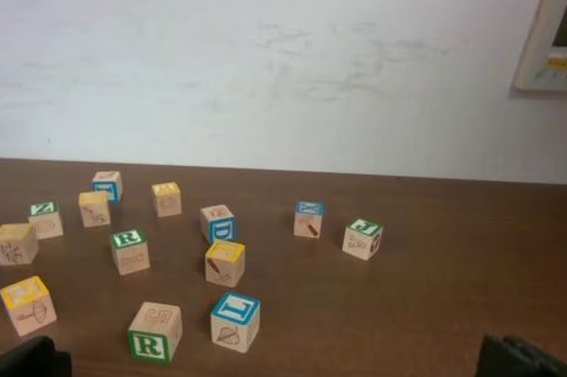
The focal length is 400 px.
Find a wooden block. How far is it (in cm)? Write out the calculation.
Pixel: (27, 298)
Endpoints: (19, 281), (38, 327)
Apparent span = √((38 − 19)² + (327 − 281)²) = 50 px
True span ≈ 4.1 cm
Distance from the camera = focal length × true span ÷ apparent span = 400 × 4.1 ÷ 50 = 32.8 cm
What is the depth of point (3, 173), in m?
0.588
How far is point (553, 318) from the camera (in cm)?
35.3
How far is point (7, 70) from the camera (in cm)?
57.4
